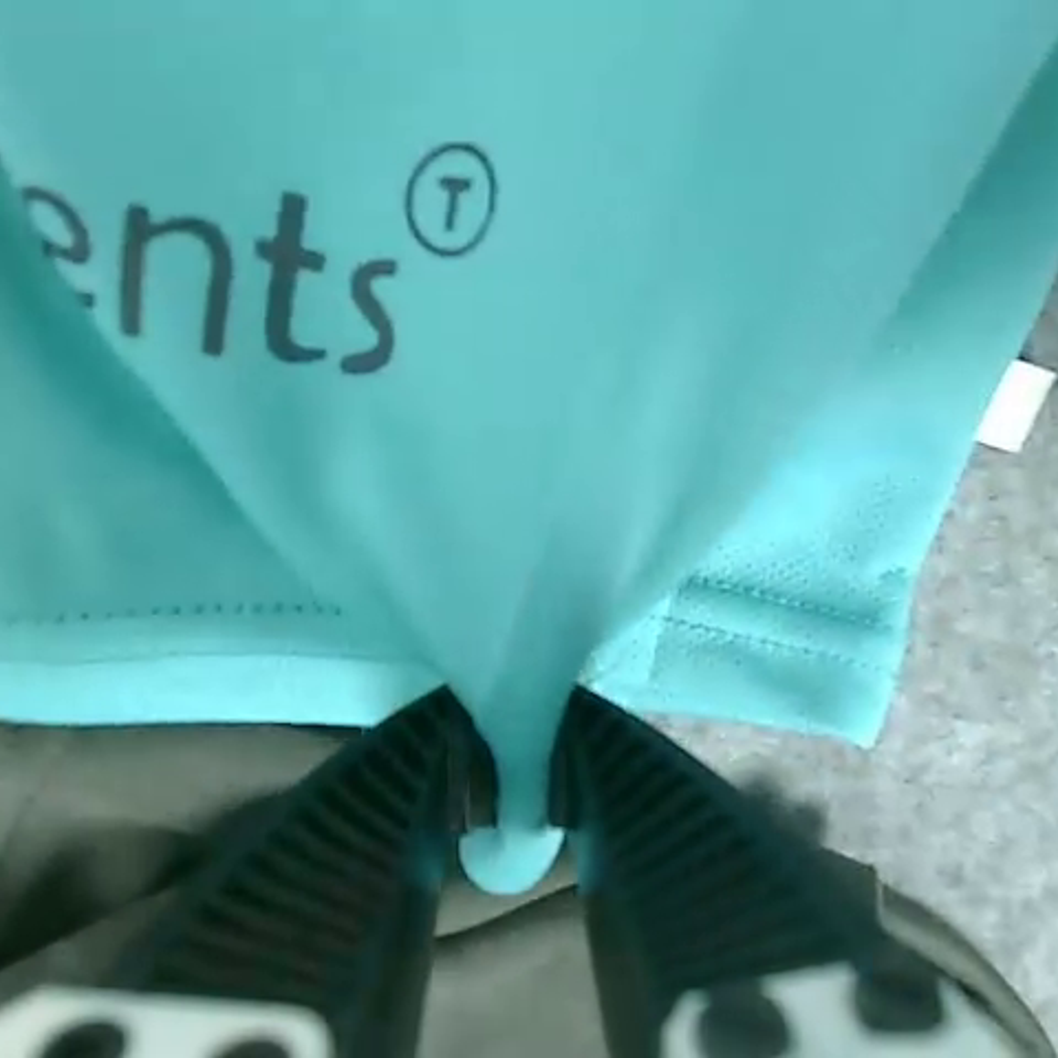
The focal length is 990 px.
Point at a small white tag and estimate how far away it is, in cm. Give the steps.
Location: (1019, 408)
Edges: (994, 448), (1035, 367)
Apparent span = sqrt((1035 - 994)**2 + (448 - 367)**2) = 91 px
Physical span ~ 1.4 cm
Distance from the camera = focal length * physical span / apparent span = 990 * 1.4 / 91 = 15.2 cm
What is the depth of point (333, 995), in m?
0.080
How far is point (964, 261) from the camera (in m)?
0.137
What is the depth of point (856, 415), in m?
0.139
